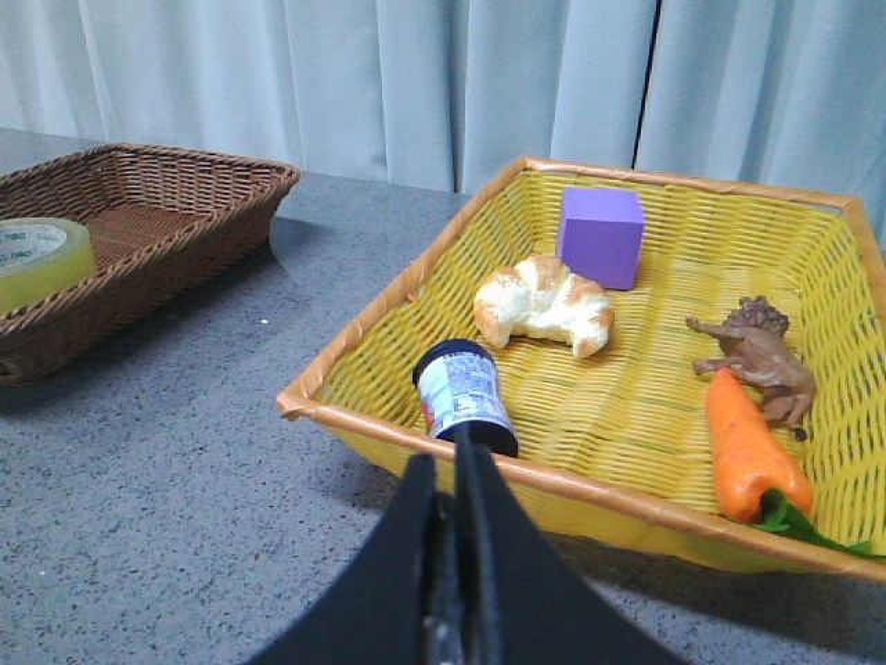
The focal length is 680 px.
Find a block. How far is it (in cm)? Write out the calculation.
Location: (598, 236)
Endpoints: (558, 231), (642, 242)
Size in the image = √((642 − 558)² + (242 − 231)²) = 85 px
True size ≈ 6.4 cm
Depth = focal length × true size ÷ size in the image = 680 × 6.4 ÷ 85 = 51.2 cm
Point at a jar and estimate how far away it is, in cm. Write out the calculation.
Location: (464, 395)
Endpoints: (424, 414), (499, 393)
Size in the image = √((499 − 424)² + (414 − 393)²) = 78 px
True size ≈ 4.1 cm
Depth = focal length × true size ÷ size in the image = 680 × 4.1 ÷ 78 = 35.7 cm
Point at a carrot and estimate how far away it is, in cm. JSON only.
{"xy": [748, 444], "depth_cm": 33.7}
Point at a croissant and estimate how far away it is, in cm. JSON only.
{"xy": [543, 304], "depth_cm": 47.1}
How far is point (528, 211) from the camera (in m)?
0.601
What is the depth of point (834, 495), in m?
0.337
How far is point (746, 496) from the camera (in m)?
0.314
